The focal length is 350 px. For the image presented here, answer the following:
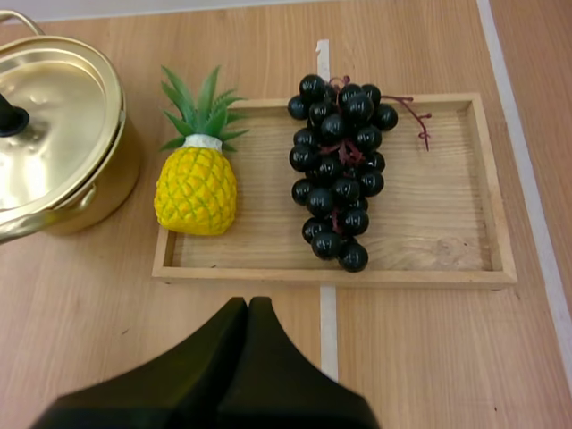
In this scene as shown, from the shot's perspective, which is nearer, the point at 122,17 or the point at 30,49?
the point at 30,49

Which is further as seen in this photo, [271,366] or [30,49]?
[30,49]

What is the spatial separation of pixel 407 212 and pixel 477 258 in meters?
0.061

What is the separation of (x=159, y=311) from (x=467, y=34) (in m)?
0.384

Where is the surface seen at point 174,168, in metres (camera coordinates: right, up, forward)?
(-0.082, 0.035, 0.245)

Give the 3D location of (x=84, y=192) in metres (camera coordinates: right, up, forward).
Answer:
(-0.149, 0.018, 0.249)

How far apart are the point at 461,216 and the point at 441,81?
13.8 centimetres

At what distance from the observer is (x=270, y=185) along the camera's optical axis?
0.294m

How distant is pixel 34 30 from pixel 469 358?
0.436 metres

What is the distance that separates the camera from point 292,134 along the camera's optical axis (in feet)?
1.014

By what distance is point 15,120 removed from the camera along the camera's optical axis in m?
0.254

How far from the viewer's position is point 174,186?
9.38 inches

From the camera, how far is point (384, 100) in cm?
29.7

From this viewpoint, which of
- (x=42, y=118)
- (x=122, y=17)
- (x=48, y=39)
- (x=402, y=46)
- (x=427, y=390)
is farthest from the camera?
(x=122, y=17)

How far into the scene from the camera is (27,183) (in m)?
0.245

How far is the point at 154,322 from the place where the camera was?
0.273m

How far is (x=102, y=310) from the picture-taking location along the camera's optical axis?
28.1cm
